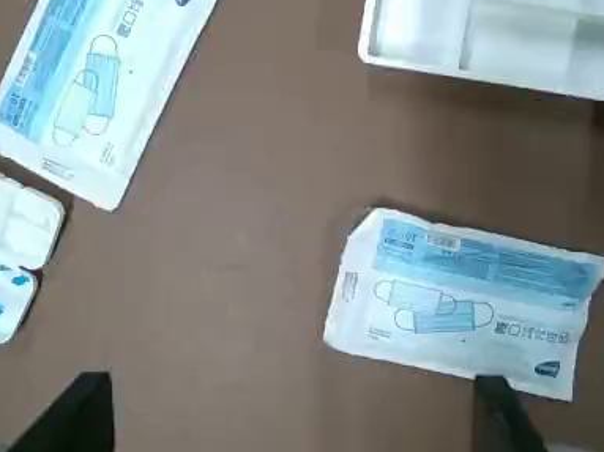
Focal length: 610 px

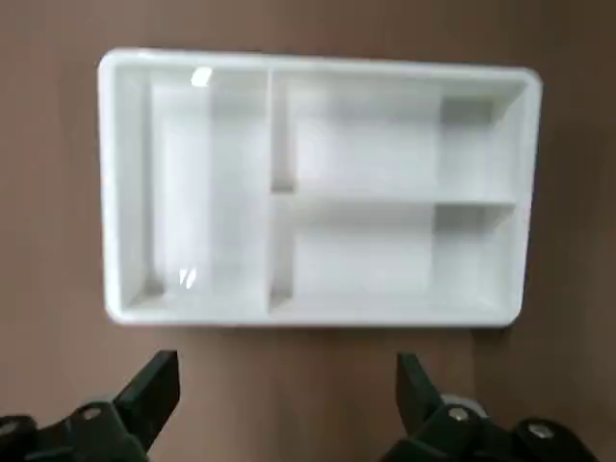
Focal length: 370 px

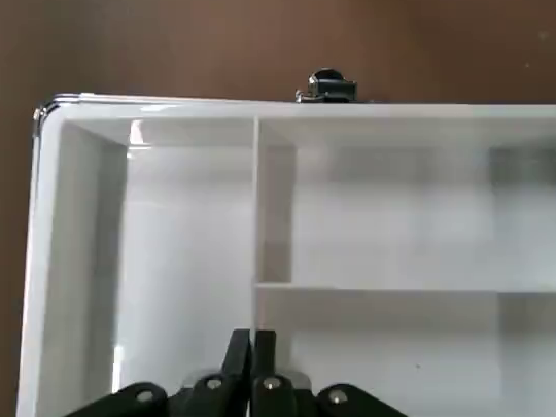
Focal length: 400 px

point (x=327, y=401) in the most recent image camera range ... 102 millimetres
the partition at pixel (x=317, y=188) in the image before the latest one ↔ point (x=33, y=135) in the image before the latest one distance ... 175 millimetres
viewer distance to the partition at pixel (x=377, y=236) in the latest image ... 191 millimetres
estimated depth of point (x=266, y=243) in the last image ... 191 millimetres
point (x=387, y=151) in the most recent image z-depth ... 191 millimetres
